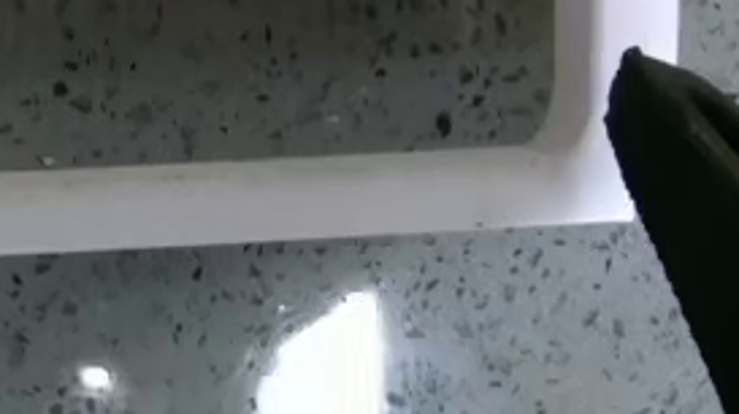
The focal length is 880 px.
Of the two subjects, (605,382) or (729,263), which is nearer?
(729,263)

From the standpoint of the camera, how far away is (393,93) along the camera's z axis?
17.9 centimetres

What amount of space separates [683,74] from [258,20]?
0.083 metres

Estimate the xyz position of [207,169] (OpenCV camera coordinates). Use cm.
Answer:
(-2.7, -0.6, 14.5)

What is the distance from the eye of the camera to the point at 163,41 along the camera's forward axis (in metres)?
0.167

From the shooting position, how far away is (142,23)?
0.165 meters

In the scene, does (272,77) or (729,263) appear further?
(272,77)

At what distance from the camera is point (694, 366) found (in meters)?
0.204

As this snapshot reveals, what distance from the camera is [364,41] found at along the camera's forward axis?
176 mm

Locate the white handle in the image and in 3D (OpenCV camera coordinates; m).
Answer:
(209, 193), at (-0.026, -0.002, 0.139)

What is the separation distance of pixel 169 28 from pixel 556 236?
0.091 meters

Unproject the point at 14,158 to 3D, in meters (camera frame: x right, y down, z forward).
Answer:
(-0.070, -0.009, 0.164)

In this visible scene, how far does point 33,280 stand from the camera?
0.553 feet

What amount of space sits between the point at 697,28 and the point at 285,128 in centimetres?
8.8

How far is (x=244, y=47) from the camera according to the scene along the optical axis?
17.0 centimetres

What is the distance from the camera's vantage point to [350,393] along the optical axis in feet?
0.615

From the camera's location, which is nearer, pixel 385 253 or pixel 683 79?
pixel 683 79

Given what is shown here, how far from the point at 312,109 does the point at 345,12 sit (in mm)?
20
